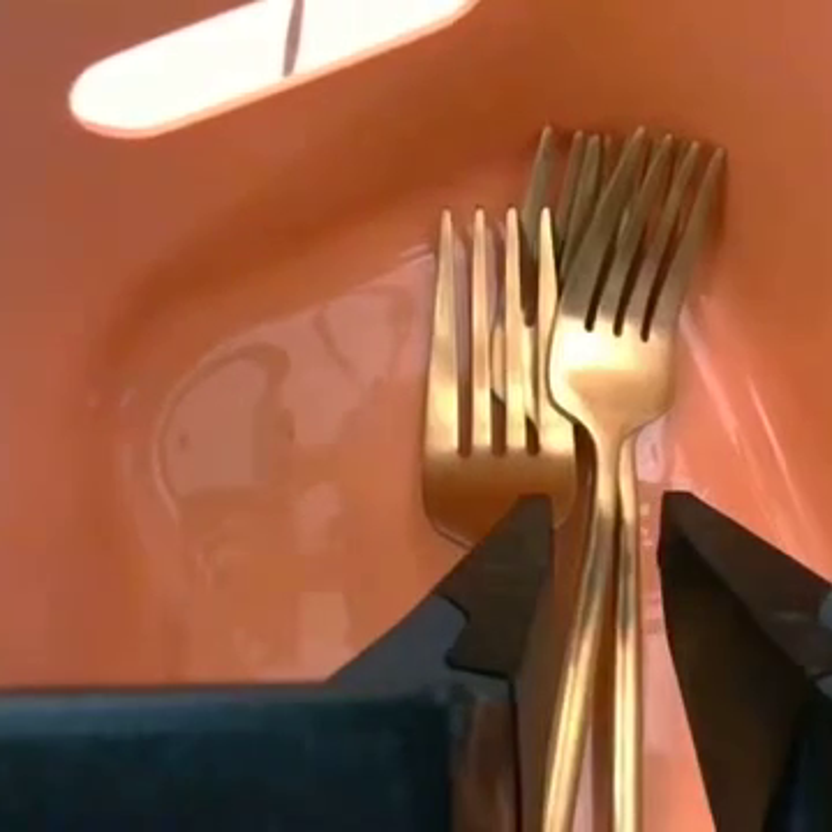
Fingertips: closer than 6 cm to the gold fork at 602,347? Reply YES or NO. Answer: YES.
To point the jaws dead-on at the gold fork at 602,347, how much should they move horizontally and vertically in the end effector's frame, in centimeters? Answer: right: 0.3 / up: 2.1
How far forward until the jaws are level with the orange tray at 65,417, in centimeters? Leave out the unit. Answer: 1.2
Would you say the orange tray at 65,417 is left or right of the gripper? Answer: left
